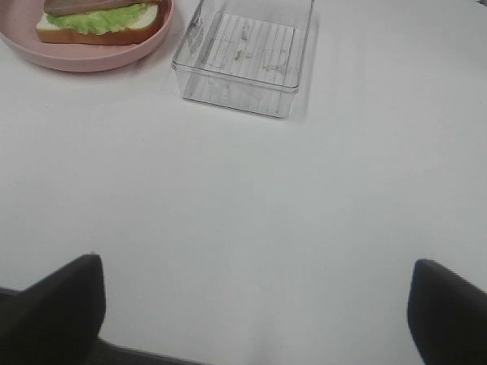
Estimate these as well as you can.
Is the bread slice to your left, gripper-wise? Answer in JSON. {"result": true}
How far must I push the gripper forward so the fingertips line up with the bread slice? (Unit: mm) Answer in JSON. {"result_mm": 405}
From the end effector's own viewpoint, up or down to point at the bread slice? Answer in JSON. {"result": "up"}
